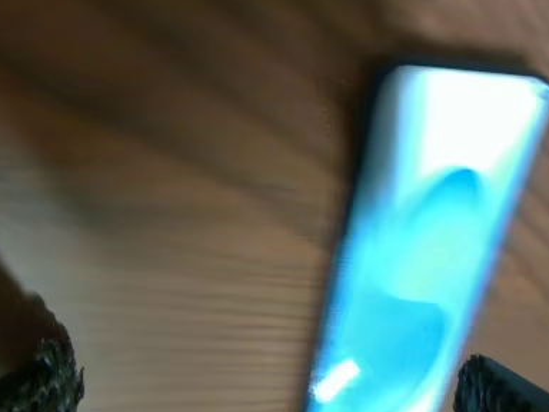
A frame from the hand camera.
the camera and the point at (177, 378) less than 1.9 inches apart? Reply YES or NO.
NO

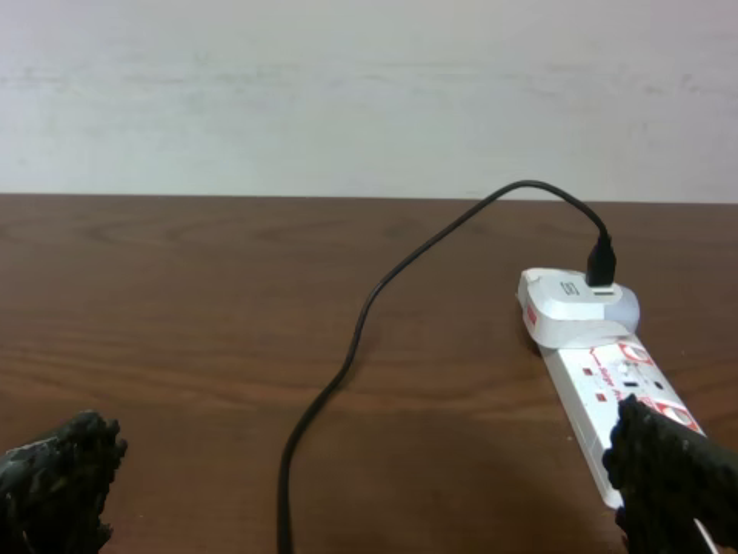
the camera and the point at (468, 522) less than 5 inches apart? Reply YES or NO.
NO

